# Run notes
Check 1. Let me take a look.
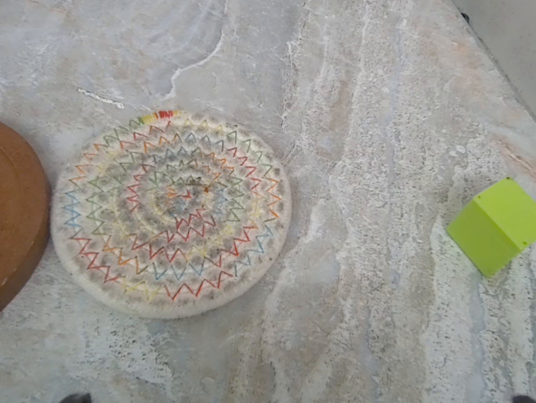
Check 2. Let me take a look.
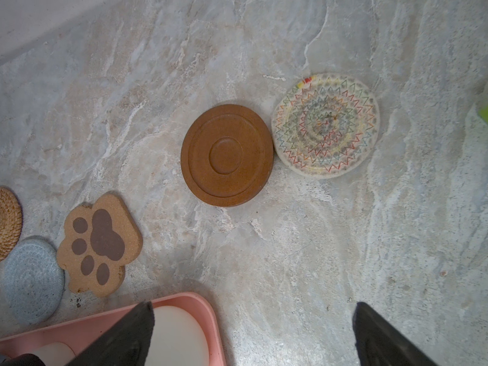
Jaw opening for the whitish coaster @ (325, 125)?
107 millimeters
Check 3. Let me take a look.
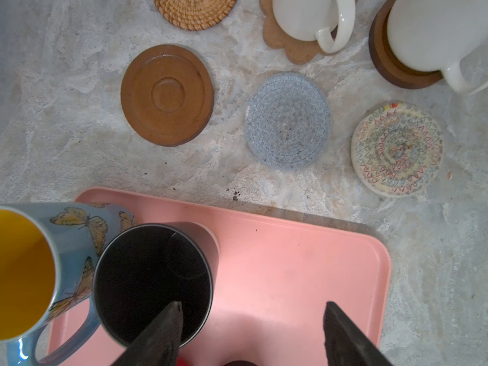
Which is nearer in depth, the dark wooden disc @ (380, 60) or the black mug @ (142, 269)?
the black mug
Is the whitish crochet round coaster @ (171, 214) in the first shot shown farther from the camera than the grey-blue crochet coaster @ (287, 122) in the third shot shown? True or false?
false
